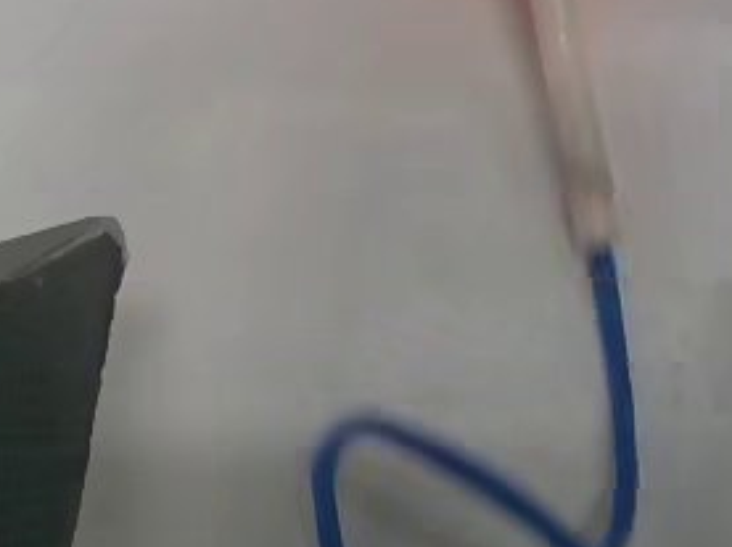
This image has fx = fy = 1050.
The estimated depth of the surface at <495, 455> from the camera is twelve centimetres.
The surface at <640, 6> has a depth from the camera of thirteen centimetres.
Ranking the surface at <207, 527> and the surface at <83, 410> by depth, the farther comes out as the surface at <207, 527>.
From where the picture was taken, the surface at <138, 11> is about fourteen centimetres away.
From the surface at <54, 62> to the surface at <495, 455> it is seven centimetres.
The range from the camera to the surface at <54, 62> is thirteen centimetres.
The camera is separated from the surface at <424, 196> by thirteen centimetres.
